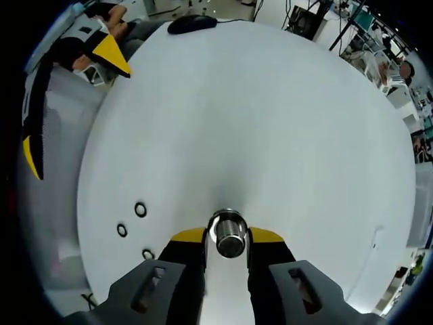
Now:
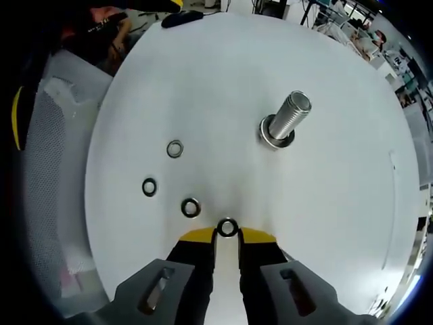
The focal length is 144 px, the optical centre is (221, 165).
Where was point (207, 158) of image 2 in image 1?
[164, 226]
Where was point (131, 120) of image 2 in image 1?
[111, 162]
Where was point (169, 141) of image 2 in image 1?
[137, 200]
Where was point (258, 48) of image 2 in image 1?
[262, 88]
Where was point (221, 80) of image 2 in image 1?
[197, 140]
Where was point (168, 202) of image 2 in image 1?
[134, 245]
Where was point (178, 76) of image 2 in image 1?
[157, 122]
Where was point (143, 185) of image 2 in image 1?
[117, 226]
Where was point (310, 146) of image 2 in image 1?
hidden
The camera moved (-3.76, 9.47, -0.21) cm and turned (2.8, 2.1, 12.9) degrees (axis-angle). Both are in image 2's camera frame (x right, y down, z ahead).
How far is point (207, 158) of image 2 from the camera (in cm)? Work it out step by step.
Match in image 1: (164, 226)
Lens distortion: too large to triangulate
Estimated depth ≈ 13.8 cm
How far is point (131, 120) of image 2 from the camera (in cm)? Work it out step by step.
Match in image 1: (111, 162)
Lens distortion: too large to triangulate
Estimated depth ≈ 14.9 cm
